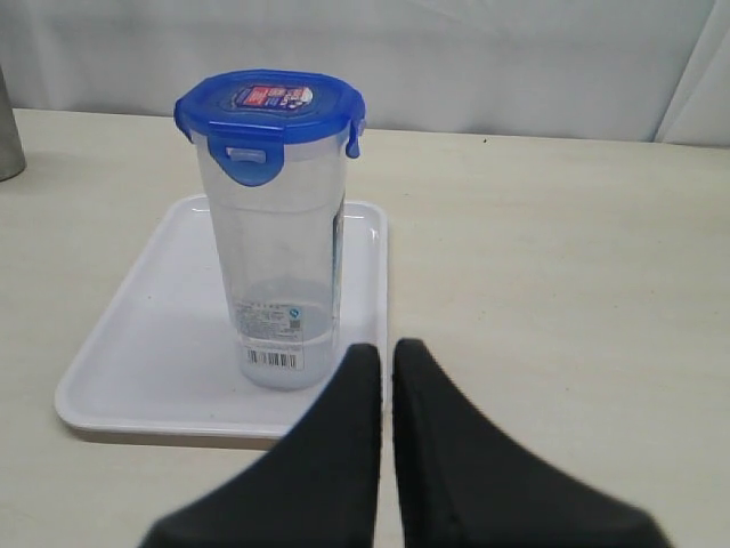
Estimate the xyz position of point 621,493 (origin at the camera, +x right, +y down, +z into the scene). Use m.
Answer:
(0.139, 0.130, 0.307)

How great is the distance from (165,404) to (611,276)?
0.355m

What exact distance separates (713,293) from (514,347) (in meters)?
0.188

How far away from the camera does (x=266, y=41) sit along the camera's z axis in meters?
0.630

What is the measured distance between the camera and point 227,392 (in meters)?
0.354

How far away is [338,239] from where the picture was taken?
0.300 metres

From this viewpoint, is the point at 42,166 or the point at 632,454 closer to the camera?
the point at 632,454

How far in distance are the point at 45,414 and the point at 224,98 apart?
0.222 metres

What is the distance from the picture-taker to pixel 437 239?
50.2 centimetres

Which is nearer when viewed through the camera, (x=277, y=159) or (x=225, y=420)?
(x=277, y=159)

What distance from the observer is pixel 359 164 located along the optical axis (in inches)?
24.13

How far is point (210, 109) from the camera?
0.244 metres

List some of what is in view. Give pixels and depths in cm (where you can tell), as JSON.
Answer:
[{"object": "clear container", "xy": [280, 252]}, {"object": "tray", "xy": [138, 321], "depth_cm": 40.2}]

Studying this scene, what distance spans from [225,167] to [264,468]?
0.642 feet

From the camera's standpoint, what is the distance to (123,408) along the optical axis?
13.41 inches

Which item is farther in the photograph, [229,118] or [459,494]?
[229,118]

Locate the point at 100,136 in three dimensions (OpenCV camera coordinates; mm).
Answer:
(-302, -135, 652)

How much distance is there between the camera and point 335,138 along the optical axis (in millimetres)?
247
